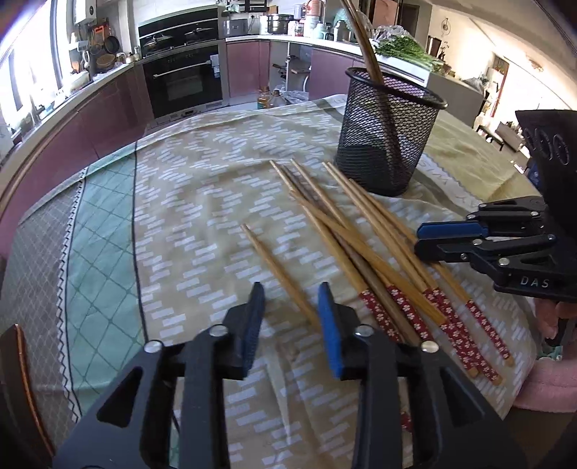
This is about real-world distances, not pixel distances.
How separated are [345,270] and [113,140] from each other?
4.582ft

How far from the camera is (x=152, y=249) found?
0.140 metres

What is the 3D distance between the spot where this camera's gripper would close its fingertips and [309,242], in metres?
0.038

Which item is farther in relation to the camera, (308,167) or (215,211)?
(308,167)

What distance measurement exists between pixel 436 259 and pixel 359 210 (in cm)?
7.2

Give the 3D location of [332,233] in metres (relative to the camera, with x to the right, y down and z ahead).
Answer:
(0.030, 0.000, 0.156)

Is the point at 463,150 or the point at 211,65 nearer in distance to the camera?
the point at 463,150

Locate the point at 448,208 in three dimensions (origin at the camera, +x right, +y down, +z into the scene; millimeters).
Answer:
(158, -25, 181)

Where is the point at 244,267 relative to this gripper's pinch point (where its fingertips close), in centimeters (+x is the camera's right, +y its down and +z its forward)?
(-2.9, -1.3, 0.7)

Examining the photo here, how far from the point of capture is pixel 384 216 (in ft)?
0.545

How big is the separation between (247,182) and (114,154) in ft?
0.670

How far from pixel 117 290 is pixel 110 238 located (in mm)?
53

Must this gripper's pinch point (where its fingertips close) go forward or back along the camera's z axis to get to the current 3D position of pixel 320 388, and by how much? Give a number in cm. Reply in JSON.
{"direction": "back", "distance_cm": 3.6}

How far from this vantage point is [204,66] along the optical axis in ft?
5.103

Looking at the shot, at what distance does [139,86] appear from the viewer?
1.356 metres

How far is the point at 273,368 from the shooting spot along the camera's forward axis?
101 millimetres

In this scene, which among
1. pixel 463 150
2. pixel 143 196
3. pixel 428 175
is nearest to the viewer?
pixel 143 196

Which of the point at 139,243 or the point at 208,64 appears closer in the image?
the point at 139,243

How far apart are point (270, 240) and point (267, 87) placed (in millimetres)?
1803

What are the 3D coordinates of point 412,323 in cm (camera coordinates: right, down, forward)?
(7.4, 5.5, 11.4)

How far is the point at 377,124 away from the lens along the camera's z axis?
0.464ft

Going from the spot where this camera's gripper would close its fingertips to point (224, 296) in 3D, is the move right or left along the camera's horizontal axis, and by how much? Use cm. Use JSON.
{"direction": "left", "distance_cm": 3.9}

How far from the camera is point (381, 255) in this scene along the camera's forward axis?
0.479ft

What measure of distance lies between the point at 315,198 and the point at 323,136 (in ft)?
0.354

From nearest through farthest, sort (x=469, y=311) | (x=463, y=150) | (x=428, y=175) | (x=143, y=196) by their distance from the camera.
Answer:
1. (x=469, y=311)
2. (x=143, y=196)
3. (x=428, y=175)
4. (x=463, y=150)

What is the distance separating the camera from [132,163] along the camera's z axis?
204 millimetres

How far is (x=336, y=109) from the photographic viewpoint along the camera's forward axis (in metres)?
0.297
